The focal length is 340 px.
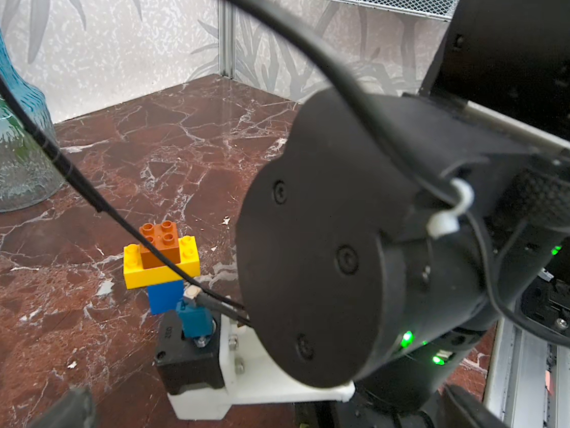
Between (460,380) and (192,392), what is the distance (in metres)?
0.254

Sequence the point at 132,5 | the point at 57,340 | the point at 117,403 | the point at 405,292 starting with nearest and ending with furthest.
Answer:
the point at 405,292, the point at 117,403, the point at 57,340, the point at 132,5

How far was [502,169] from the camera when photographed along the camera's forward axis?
0.088 metres

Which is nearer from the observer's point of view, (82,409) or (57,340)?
(82,409)

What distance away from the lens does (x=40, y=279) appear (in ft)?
1.101

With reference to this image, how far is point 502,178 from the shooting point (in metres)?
0.091

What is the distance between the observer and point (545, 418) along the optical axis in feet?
0.981

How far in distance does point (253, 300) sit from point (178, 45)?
2.707 feet

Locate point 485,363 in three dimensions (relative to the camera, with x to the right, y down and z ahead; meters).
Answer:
(0.182, 0.128, 0.329)

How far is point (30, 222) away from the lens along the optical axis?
1.296ft

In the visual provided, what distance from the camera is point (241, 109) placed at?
0.712 metres

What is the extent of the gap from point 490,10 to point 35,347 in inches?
14.55

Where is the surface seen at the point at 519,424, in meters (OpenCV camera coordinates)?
(0.186, 0.158, 0.289)

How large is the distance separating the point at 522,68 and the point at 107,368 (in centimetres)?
32.2

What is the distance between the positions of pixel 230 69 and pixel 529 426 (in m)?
0.897

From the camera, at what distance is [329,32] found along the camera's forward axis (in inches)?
30.00

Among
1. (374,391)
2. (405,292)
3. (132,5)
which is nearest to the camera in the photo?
(405,292)

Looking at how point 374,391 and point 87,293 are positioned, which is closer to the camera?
point 374,391

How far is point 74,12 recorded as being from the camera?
583 mm

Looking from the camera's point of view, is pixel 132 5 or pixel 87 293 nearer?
pixel 87 293

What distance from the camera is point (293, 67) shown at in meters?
0.843

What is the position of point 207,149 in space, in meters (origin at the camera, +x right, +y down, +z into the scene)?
(-0.133, -0.102, 0.570)

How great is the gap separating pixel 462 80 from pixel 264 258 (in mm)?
99
